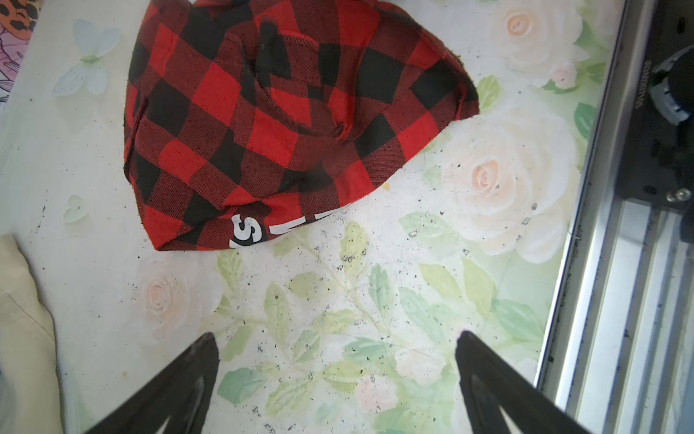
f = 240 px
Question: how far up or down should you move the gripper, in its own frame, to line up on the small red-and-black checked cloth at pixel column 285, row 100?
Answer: 7.2 cm up.

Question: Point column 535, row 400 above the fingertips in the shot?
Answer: No.

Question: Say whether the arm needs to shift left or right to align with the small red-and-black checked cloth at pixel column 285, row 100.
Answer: Left.

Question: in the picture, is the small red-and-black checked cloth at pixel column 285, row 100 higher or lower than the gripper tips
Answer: Higher.

